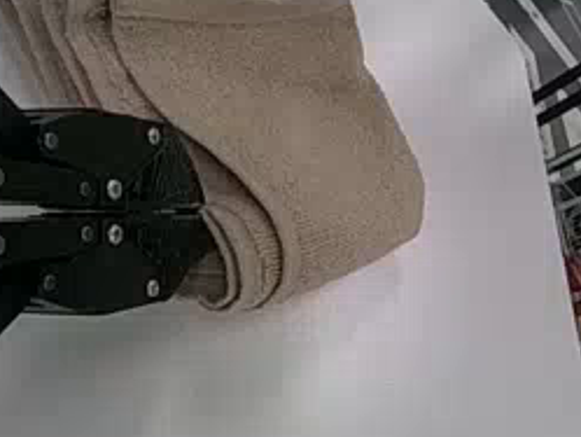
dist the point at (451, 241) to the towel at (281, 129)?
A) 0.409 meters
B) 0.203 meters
B
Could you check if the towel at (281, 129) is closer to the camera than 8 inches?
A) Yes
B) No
B
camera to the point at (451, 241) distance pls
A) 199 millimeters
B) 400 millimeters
B
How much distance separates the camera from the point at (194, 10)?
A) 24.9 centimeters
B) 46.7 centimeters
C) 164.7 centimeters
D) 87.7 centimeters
A
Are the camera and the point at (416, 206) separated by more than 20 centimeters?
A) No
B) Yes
B
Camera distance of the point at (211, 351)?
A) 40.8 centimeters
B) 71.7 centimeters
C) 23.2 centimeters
C
